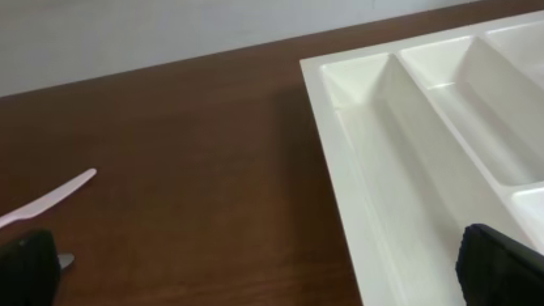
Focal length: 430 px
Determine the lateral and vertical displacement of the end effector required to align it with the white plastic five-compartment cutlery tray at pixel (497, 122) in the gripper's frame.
It's 20.4 cm to the right and 10.7 cm down in the gripper's frame.
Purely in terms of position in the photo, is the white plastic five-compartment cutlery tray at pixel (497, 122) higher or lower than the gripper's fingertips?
The white plastic five-compartment cutlery tray at pixel (497, 122) is higher in the photo.
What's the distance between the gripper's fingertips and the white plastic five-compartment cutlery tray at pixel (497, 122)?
It's 33.9 cm.
